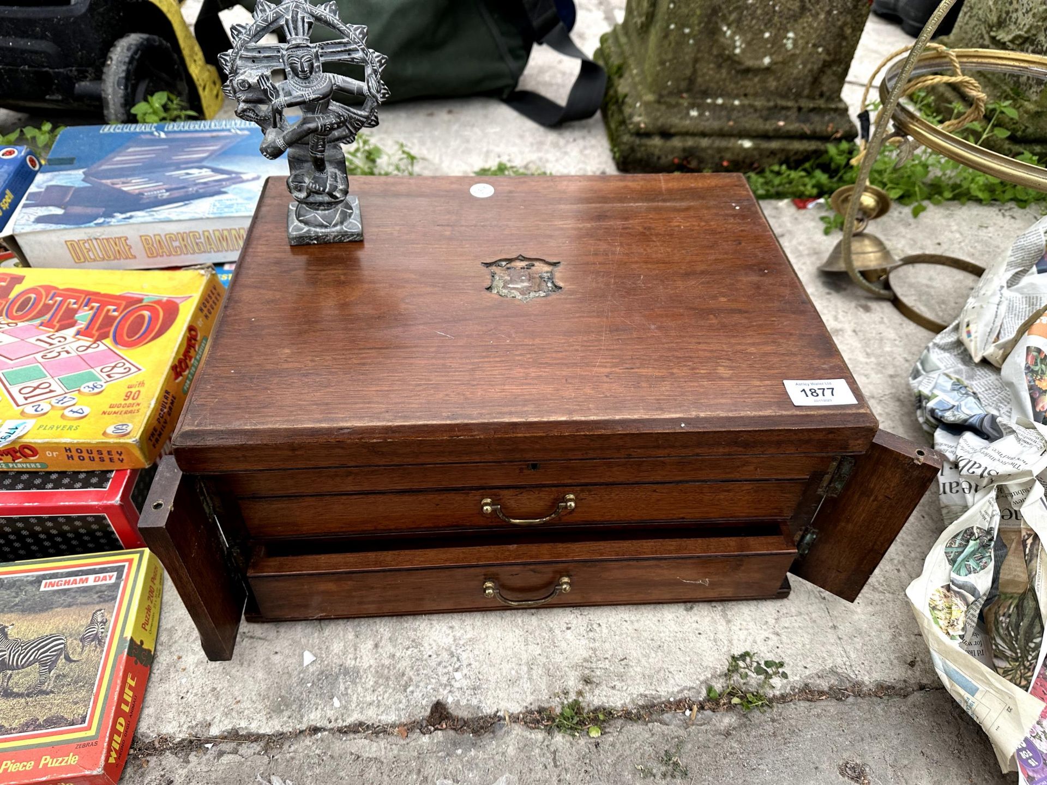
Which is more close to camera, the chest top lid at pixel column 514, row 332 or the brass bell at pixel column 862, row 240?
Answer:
The chest top lid
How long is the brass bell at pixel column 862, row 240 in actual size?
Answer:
9.9 cm
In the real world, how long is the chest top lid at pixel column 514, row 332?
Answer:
41.6 cm
